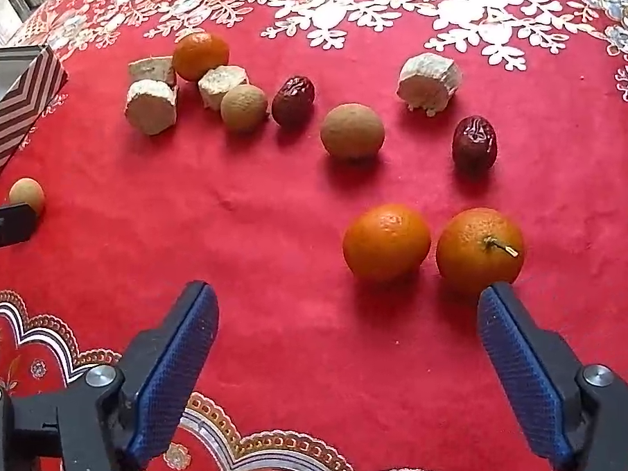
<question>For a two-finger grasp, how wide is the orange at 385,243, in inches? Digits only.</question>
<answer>1.3</answer>
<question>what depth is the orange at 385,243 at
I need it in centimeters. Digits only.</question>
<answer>14.8</answer>
